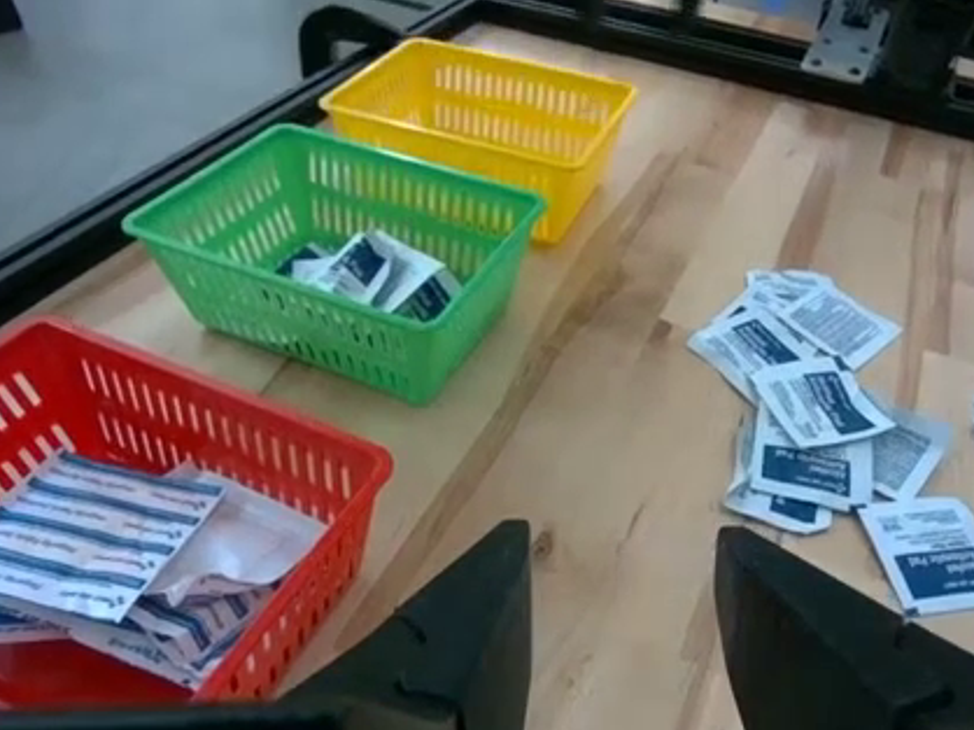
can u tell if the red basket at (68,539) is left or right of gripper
Left.
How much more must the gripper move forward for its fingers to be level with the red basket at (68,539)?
~110 millimetres.
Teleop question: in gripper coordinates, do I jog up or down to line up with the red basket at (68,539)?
Down.
